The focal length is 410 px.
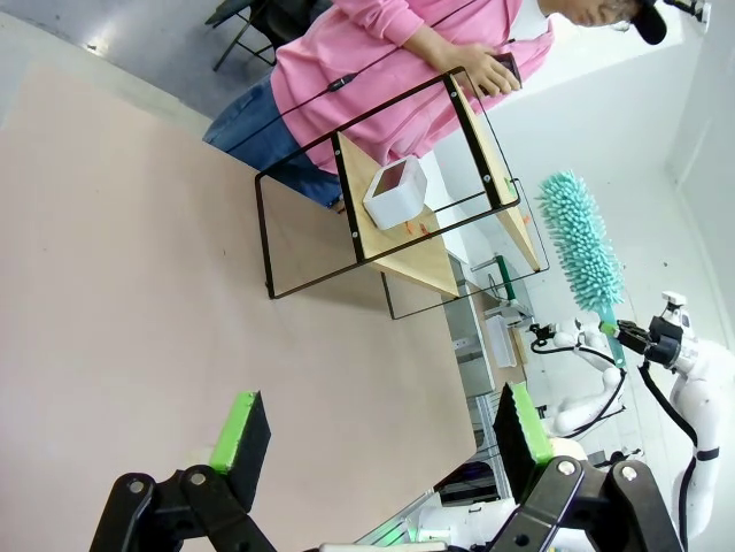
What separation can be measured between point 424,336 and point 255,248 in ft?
1.970

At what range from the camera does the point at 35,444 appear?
222 millimetres

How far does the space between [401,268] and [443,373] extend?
58.6cm

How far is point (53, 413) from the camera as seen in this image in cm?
24.6

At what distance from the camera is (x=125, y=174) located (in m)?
0.385

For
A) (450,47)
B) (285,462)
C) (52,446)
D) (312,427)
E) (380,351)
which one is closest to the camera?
(52,446)

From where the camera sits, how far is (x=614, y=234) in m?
3.264

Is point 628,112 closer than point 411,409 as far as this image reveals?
No

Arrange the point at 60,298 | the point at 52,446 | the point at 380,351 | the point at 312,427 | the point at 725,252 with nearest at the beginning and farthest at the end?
the point at 52,446
the point at 60,298
the point at 312,427
the point at 380,351
the point at 725,252

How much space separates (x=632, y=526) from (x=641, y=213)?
156.35 inches

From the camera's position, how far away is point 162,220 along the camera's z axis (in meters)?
0.421

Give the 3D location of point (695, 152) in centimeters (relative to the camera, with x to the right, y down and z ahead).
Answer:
(267.2, -120.7, 258.8)

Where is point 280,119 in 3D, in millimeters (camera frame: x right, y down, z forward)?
(-178, -332, 714)

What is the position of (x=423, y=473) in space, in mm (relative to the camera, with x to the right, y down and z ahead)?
(97, 361, 794)

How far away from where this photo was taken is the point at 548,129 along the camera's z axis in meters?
2.703

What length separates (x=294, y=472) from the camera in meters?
0.480

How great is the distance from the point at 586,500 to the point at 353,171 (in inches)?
20.51

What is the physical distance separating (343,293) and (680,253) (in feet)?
11.374

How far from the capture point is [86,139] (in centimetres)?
34.3

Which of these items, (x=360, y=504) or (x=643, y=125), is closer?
(x=360, y=504)

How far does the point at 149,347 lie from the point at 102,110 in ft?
0.915

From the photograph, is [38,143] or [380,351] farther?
[380,351]

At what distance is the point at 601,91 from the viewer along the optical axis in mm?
2368
